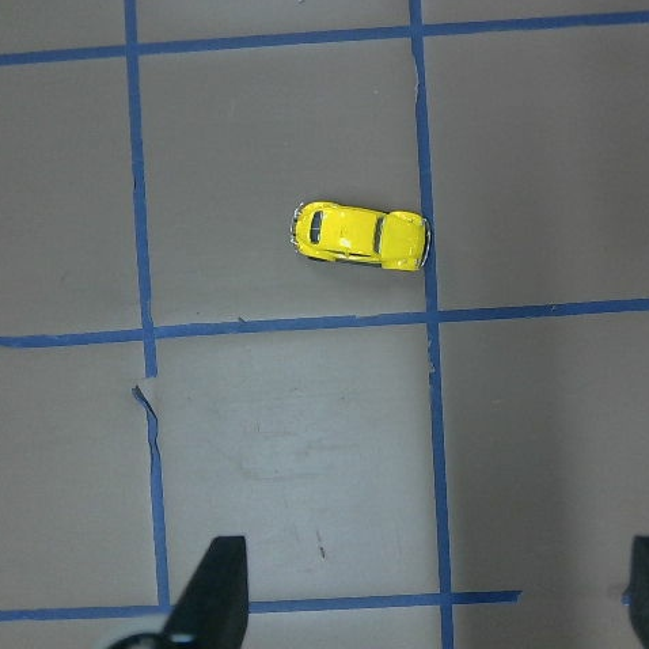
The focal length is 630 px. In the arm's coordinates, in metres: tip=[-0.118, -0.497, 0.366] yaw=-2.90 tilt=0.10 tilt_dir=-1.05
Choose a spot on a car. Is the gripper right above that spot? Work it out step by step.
Car: at (331, 231)
Spot straight below the gripper: (412, 388)
Gap right in the image ≈ -0.063 m
Gap up in the image ≈ 0.129 m
Image right, in the arm's axes = (cos(yaw), sin(yaw)) = (cos(-2.90), sin(-2.90)) = (-0.971, -0.239)
Image up, in the arm's axes = (-sin(yaw), cos(yaw)) = (0.239, -0.971)
Move = gap right × image right + gap up × image up = -0.063 × (-0.971, -0.239) + 0.129 × (0.239, -0.971) = (0.092, -0.110) m
Target = tip + move = (-0.118, -0.497) + (0.092, -0.110) = (-0.026, -0.607) m
Distance to move = √(0.092² + (-0.110)²) = 0.143 m
Lined up (within 0.02 m)? 0.143 ≥ 0.02, so no
